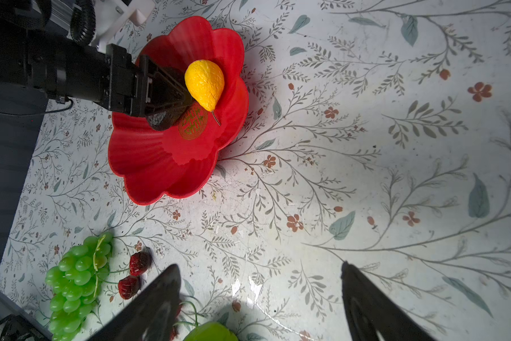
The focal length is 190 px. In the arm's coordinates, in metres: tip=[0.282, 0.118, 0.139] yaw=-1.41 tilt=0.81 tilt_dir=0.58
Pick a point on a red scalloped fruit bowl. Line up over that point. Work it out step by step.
Red scalloped fruit bowl: pixel (163, 162)
Spot straight below the gripper: (305, 244)
Error right in the picture ≈ -0.218 m
Error up in the picture ≈ 0.107 m
Picture right, in the arm's axes = (cos(yaw), sin(yaw)) = (cos(-1.41), sin(-1.41)) = (0.160, -0.987)
Picture up, in the arm's axes = (-sin(yaw), cos(yaw)) = (0.987, 0.160)
Move = error right × picture right + error up × picture up = -0.218 × (0.160, -0.987) + 0.107 × (0.987, 0.160) = (0.071, 0.232) m
Target = tip + move = (0.282, 0.118) + (0.071, 0.232) = (0.353, 0.350) m
Length of the move = √(0.071² + 0.232²) = 0.243 m
Lined up before the move (within 0.02 m)? 0.243 ≥ 0.02, so no
